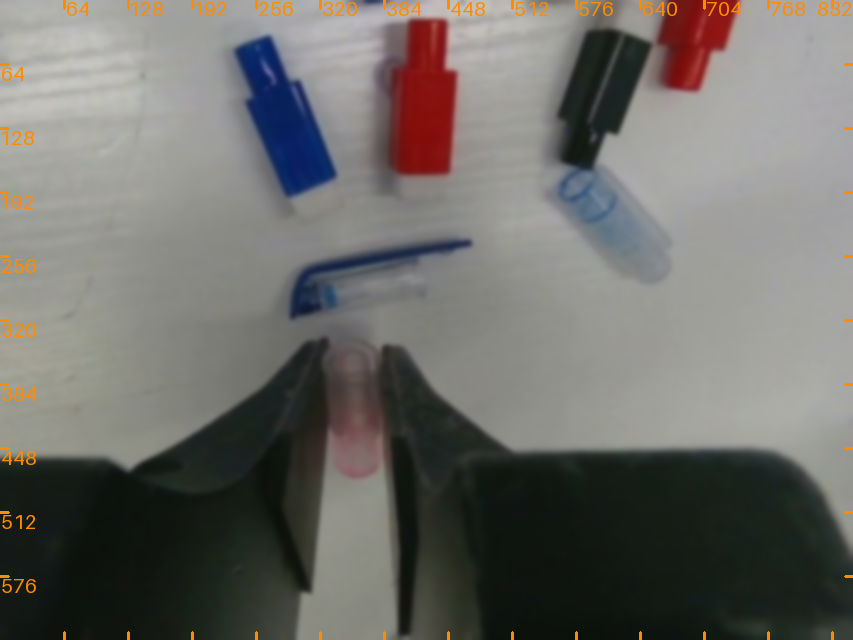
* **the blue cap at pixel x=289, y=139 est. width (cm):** 1.3
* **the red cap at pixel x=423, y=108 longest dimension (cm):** 3.4
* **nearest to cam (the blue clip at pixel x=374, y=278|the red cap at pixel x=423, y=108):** red cap
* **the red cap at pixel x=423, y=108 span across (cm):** 1.4
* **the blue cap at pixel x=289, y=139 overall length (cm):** 3.3
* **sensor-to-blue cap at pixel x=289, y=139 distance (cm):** 12.7
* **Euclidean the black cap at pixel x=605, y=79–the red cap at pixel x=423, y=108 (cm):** 4.8
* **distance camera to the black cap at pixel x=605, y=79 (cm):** 14.1
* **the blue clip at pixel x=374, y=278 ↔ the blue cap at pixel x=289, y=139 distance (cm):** 4.3
